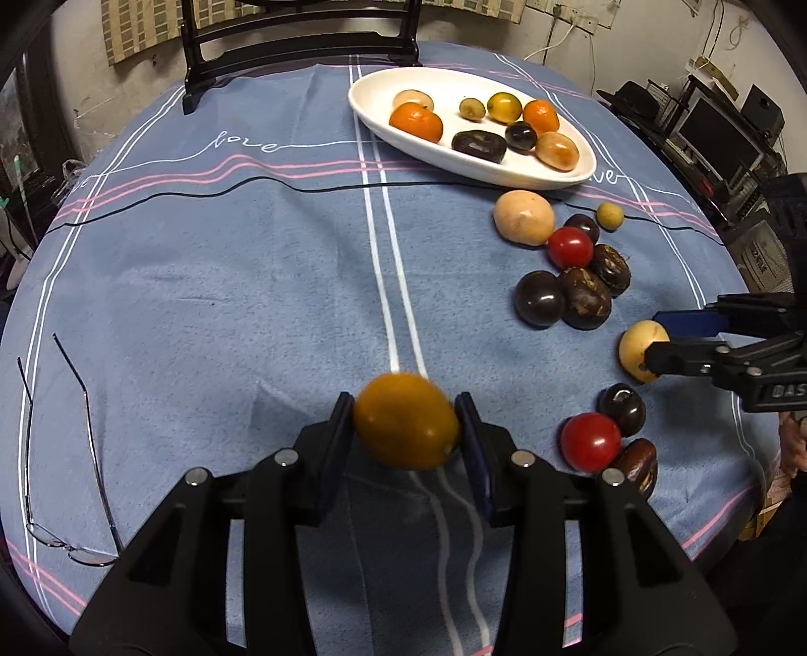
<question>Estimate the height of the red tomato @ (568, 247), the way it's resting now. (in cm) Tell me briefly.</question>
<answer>It stands 2.8 centimetres high.</answer>
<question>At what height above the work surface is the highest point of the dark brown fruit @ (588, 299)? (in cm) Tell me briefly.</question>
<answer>Its top is 2.3 centimetres up.</answer>
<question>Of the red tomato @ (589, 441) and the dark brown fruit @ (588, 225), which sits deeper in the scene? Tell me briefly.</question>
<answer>The dark brown fruit is further.</answer>
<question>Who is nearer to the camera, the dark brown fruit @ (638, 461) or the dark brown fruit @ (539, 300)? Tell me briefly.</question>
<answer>The dark brown fruit @ (638, 461) is closer to the camera.</answer>
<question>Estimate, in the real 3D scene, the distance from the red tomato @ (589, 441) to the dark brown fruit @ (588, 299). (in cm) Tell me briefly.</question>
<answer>Somewhere around 8.5 centimetres.</answer>
